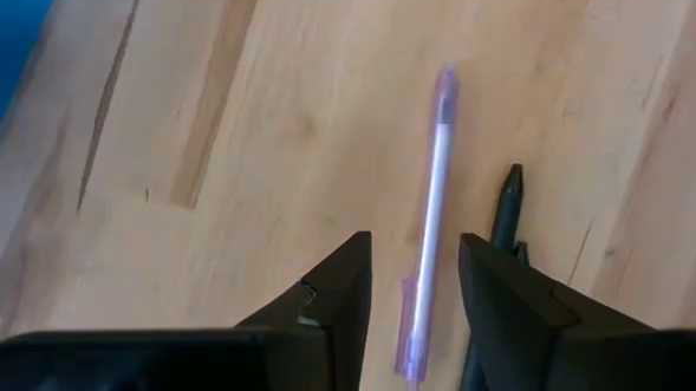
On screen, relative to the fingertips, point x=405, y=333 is lower.
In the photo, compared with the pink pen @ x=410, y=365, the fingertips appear higher.
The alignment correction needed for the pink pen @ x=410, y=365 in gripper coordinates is 0.003 m right and 0.082 m down.
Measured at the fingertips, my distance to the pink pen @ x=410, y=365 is 0.090 m.
